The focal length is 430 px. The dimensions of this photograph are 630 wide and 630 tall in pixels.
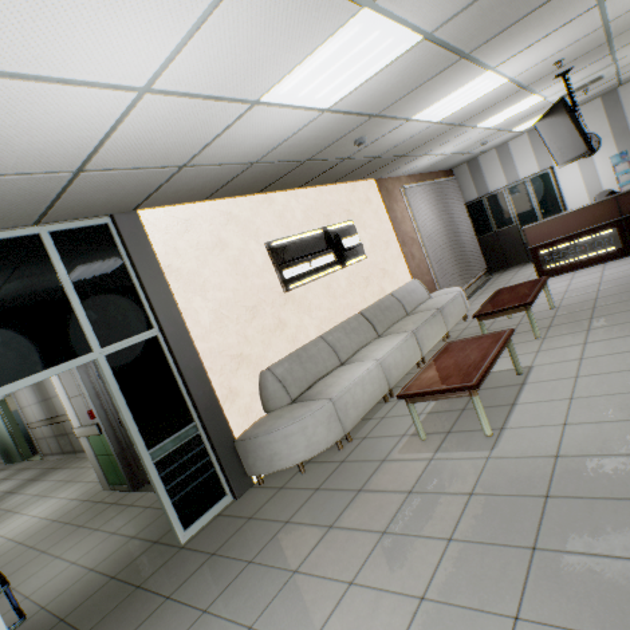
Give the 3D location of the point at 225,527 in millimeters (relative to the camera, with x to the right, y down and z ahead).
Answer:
(-875, 2073, 4039)

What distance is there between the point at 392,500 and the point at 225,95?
130 inches

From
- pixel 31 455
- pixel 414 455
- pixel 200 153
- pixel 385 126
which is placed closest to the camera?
pixel 200 153

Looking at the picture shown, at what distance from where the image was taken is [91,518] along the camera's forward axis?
5619 mm

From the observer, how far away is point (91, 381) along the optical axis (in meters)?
5.96

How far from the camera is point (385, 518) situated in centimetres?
331

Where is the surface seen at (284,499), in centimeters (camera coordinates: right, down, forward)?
(-31, 183, 417)

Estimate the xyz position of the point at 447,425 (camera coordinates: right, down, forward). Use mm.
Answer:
(1340, 1144, 4485)

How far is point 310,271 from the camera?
655 cm

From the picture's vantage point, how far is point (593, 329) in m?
5.67

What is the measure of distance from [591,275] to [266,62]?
310 inches

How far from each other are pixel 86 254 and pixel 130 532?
10.4 feet

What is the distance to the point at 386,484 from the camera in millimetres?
3777

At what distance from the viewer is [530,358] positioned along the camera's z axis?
547cm

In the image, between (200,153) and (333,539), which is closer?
(333,539)

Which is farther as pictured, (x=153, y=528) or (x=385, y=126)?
(x=385, y=126)

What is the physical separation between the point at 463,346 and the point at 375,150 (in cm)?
324

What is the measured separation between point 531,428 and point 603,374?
3.63 ft

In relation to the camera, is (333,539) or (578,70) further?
(578,70)

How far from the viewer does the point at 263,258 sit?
5893 millimetres

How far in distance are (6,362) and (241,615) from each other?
2.66 meters

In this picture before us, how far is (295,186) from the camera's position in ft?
21.8

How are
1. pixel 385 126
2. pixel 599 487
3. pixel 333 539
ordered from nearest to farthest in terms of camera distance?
pixel 599 487
pixel 333 539
pixel 385 126
